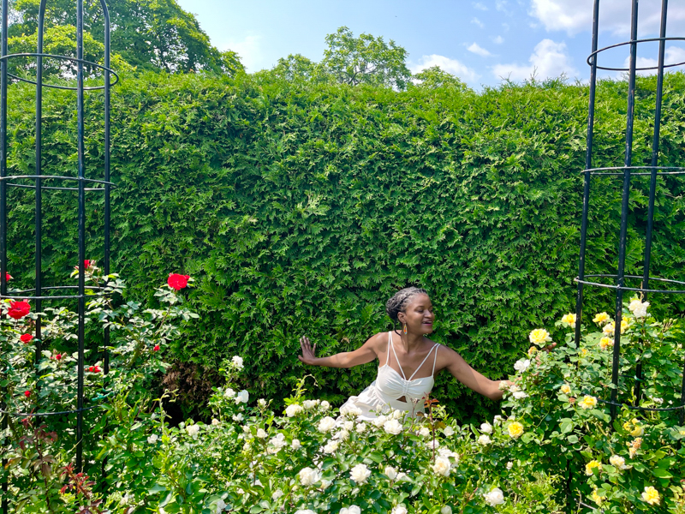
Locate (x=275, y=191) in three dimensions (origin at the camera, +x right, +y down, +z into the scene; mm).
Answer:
(-563, -548, 3625)

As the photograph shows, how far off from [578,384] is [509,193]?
1715 mm

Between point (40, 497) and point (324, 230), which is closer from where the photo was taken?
point (40, 497)

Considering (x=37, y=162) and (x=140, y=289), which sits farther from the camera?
(x=140, y=289)

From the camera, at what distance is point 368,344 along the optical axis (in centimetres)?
322

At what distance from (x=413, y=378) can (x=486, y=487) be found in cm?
130

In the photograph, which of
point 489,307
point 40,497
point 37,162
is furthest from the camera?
point 489,307

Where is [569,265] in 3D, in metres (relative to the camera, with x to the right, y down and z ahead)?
(1.80, 0.06, 3.42)

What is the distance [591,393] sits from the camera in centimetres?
211

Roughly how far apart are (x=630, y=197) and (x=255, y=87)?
128 inches

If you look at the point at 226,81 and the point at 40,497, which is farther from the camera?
the point at 226,81

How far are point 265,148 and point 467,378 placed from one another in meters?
2.42

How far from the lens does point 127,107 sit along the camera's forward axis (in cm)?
384

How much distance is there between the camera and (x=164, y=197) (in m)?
3.65

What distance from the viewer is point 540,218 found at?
341cm

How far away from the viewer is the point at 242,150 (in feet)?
12.2

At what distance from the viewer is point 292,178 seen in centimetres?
364

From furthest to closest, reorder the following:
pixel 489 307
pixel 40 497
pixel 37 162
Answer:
pixel 489 307 > pixel 37 162 > pixel 40 497

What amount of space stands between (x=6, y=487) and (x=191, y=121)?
281 cm

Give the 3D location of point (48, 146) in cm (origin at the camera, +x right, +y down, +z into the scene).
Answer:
(-266, -99, 391)

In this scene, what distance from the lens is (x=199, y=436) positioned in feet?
7.78

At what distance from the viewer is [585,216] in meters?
2.42

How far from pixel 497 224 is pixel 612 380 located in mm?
1613
